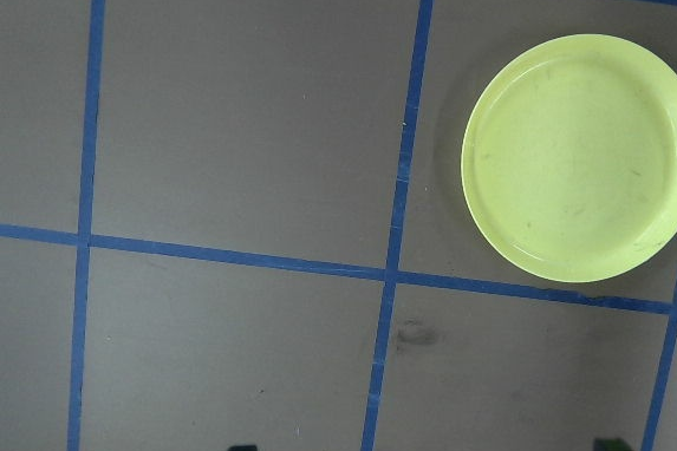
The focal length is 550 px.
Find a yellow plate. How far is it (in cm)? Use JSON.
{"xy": [580, 157], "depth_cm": 43.1}
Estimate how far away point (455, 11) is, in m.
0.415
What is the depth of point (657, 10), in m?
0.418
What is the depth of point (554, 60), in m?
0.415
